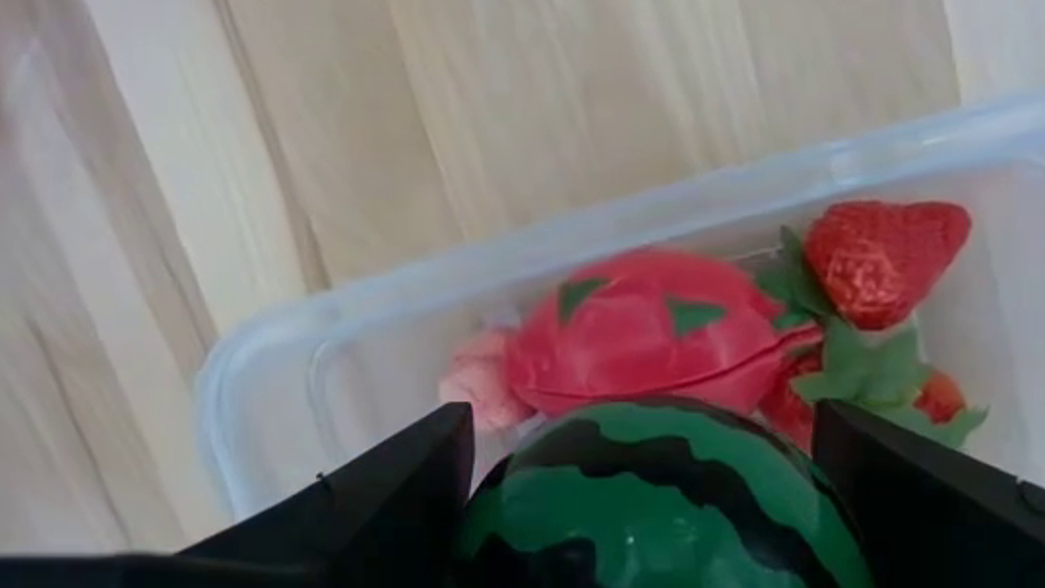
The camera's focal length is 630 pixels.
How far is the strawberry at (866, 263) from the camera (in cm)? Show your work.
Real span ≈ 3.1 cm
Edge pixels: (833, 302), (921, 201)
Span in the image = √((921 - 833)² + (302 - 201)²) = 134 px
Distance = focal length · real span / span in the image = 630 · 3.1 / 134 = 14.6 cm
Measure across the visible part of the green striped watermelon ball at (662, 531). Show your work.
Real span ≈ 5.0 cm
Edge pixels: (462, 531), (854, 531)
Span in the image = 854 - 462 = 392 px
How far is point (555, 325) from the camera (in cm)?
14.7
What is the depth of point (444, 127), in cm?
18.3
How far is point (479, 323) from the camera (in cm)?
19.4
